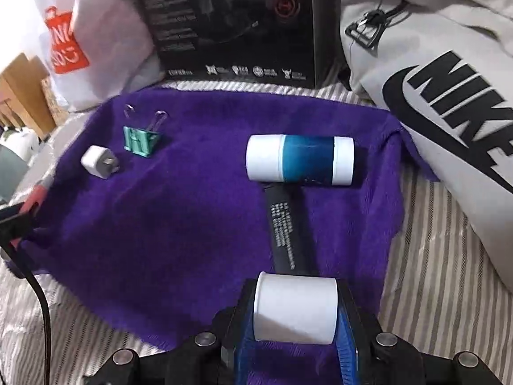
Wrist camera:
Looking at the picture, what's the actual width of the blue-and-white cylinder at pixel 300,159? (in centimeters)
3.4 centimeters
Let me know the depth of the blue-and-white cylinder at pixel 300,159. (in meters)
0.186 meters
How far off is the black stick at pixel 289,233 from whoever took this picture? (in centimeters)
18.1 centimeters
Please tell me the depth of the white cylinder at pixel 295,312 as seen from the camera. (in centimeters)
10.1 centimeters
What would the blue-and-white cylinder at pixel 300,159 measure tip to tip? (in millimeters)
77 millimeters
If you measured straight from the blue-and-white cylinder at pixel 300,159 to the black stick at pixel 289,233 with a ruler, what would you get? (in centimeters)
5.1 centimeters
